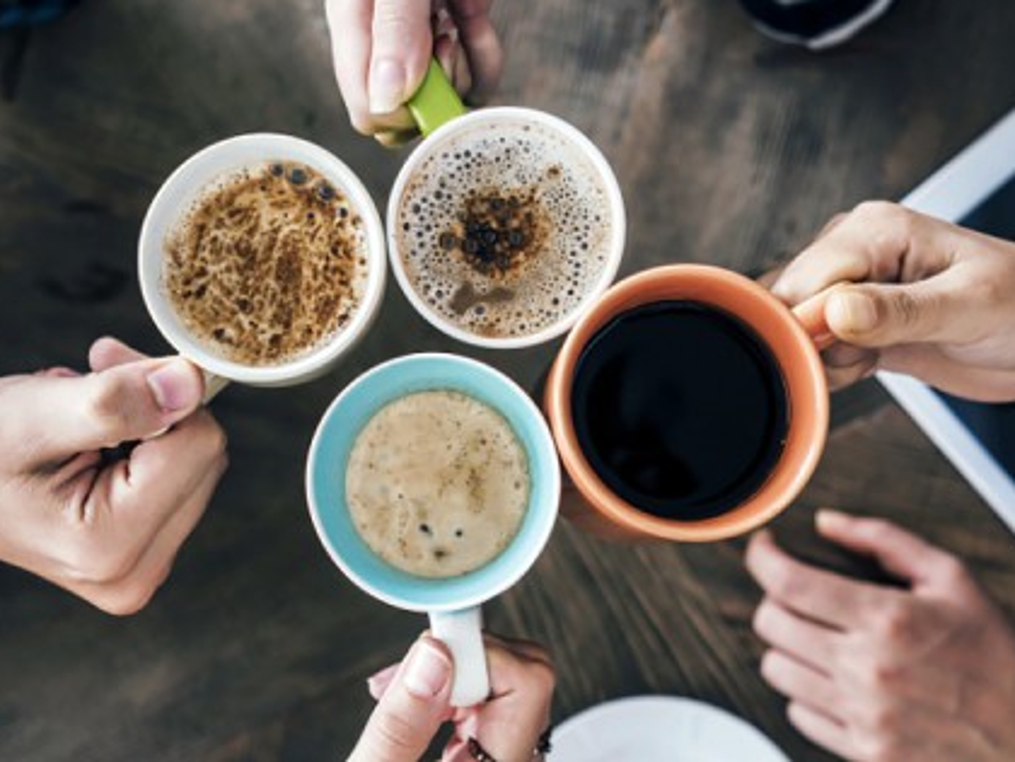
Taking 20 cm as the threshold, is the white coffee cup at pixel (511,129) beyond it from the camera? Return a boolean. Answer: True
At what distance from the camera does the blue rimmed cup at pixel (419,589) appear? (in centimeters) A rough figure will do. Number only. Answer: 49
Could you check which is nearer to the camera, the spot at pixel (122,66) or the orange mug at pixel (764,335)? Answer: orange mug at pixel (764,335)
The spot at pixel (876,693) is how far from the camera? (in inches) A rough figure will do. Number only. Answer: 23
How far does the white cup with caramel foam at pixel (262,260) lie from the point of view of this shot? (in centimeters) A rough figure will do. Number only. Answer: 51
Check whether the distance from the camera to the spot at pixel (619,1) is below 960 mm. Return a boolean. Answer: True
